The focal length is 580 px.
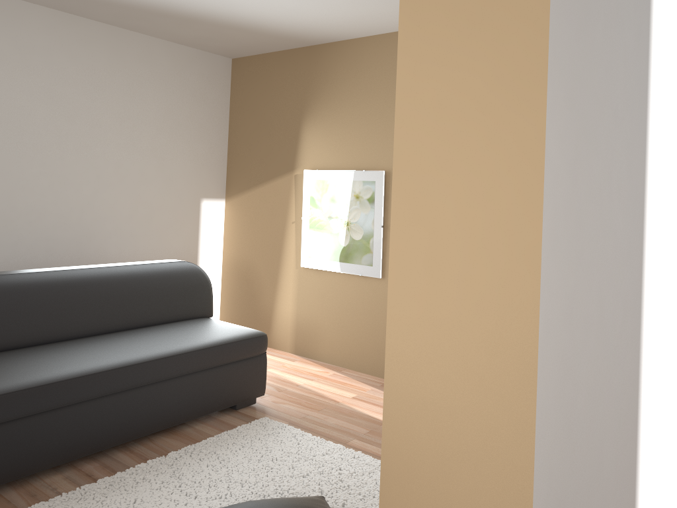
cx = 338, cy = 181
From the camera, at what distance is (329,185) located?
4.73 meters

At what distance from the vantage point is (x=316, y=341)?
4785 mm

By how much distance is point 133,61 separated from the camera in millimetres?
4760

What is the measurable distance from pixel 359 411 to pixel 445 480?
9.76 ft

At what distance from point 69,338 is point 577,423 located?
3035mm

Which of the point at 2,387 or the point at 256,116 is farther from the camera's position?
the point at 256,116

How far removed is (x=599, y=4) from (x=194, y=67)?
462cm

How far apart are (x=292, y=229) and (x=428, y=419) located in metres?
4.13

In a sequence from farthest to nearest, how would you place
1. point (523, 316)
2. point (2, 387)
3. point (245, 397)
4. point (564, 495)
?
point (245, 397) → point (2, 387) → point (564, 495) → point (523, 316)

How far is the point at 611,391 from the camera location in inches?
45.2

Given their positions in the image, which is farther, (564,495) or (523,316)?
(564,495)

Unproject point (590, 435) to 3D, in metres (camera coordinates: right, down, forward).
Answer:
(0.44, 0.45, 1.03)

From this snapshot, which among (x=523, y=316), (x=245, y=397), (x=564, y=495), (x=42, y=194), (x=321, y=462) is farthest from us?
(x=42, y=194)

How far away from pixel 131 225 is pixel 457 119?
433cm

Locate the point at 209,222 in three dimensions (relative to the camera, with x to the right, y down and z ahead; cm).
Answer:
(-120, 38, 541)

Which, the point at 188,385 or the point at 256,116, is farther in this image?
the point at 256,116

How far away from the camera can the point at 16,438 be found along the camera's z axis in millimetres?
2538

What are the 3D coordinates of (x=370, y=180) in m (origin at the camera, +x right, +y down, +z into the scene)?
(0.25, -0.01, 4.48)

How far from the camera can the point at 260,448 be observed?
3.02 meters

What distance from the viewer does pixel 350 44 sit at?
15.4 ft

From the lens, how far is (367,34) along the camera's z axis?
4558mm

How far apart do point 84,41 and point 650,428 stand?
4360mm

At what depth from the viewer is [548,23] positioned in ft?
2.70
